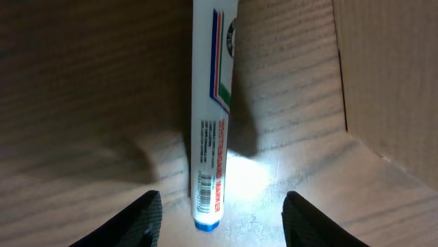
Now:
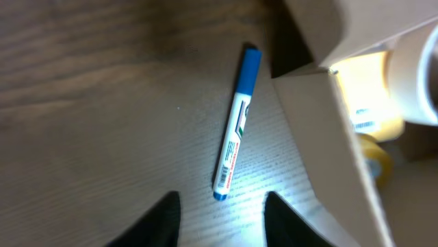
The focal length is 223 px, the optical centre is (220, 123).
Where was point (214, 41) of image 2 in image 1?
out of view
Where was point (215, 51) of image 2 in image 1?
out of view
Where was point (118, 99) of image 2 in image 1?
out of view
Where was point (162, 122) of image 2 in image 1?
out of view
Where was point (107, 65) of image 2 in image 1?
out of view
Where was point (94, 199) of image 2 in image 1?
out of view
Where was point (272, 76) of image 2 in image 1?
out of view
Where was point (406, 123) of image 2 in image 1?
out of view
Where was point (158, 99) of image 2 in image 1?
out of view
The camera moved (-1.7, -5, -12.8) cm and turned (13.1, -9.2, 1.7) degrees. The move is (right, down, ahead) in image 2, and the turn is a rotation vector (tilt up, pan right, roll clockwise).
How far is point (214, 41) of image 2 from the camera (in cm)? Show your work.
In image 1: out of view, so can't triangulate
Depth: about 19.9 cm
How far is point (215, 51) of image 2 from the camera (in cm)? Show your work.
In image 1: out of view, so can't triangulate
Depth: about 20.0 cm
